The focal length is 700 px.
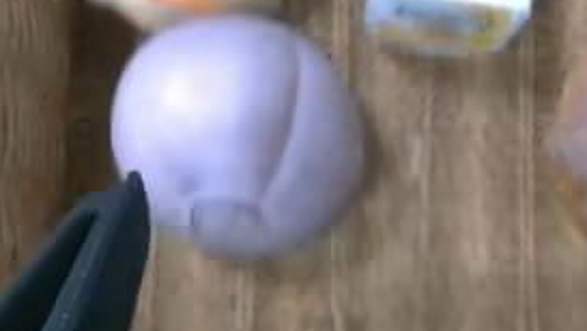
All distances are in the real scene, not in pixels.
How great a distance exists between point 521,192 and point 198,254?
10.5 cm

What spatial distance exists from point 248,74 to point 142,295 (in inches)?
3.50

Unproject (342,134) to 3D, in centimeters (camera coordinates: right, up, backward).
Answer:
(1.3, 0.8, -18.5)

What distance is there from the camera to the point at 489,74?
0.225 m

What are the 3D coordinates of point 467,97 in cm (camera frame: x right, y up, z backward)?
(5.6, 2.1, -22.4)

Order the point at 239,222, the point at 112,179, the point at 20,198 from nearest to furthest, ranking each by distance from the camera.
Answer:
the point at 239,222, the point at 20,198, the point at 112,179

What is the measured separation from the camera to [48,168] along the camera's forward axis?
0.729 ft

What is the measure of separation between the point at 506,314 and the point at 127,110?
0.127m

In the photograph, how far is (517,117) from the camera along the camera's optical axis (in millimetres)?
221

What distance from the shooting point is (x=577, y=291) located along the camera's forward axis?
0.688 feet

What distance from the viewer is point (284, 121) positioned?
175 mm

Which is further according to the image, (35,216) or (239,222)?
(35,216)

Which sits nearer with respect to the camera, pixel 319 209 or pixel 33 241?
pixel 319 209

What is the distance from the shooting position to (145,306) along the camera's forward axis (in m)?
0.224

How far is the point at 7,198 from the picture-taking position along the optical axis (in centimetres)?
19.8

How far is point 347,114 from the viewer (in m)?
0.189

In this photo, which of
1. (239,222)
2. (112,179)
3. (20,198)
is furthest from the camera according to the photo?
(112,179)

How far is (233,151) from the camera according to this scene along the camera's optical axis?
173 millimetres

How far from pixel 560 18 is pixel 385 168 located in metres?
0.074

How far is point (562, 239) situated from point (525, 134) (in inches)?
1.38

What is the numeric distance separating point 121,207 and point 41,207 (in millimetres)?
108

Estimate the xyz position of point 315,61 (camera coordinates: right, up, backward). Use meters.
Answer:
(0.006, 0.027, -0.189)

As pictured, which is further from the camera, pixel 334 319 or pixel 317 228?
pixel 334 319
